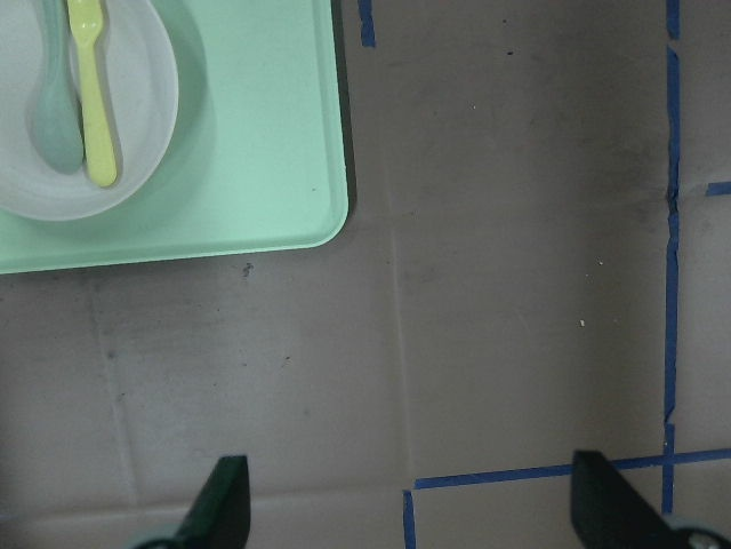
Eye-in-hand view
> Camera distance of the surface at column 601, row 326? Roughly is fine. Tell me briefly.
46 cm, roughly.
> Estimate, in the real 3D scene, the distance from the surface at column 561, row 32 to the surface at column 50, row 334. Roughly is fine. Tell me briefly.
Somewhere around 48 cm.
> Could you estimate how far the surface at column 14, row 256 is from the camera? Roughly is fine. Tell me briefly.
Roughly 43 cm.
> Estimate the distance between the camera and the surface at column 34, row 251. Roughly is fine. Tell me briefly.
43 cm from the camera.
> How far is the surface at column 561, row 32 from where the picture was taken? Roughly is fine. Tell me briefly.
About 41 cm from the camera.
> How far is the surface at column 50, row 334 from me, looking through this camera? Roughly is fine. Answer in a sentence.
The depth is 45 cm.
> distance from camera to the surface at column 540, row 475? Roughly is fine. Tell me briefly.
Depth: 48 cm.
> Looking at this photo, what's the depth of the surface at column 427, row 432? Roughly is fine. Answer in a sentence.
The camera is 47 cm from the surface at column 427, row 432.
